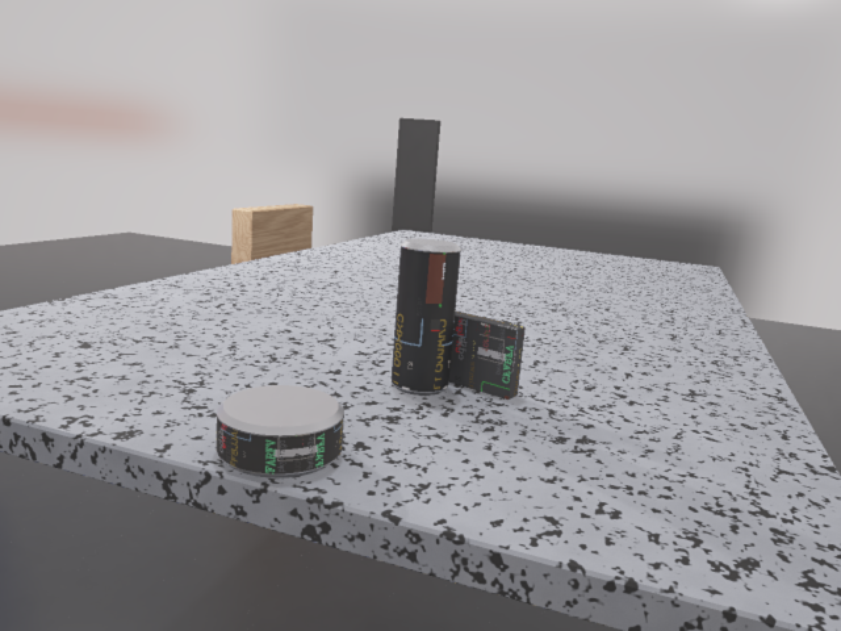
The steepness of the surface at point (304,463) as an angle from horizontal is 90°.
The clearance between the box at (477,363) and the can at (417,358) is 0.6 centimeters.
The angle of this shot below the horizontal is 13°.
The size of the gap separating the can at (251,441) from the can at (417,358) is 11.4 centimeters.
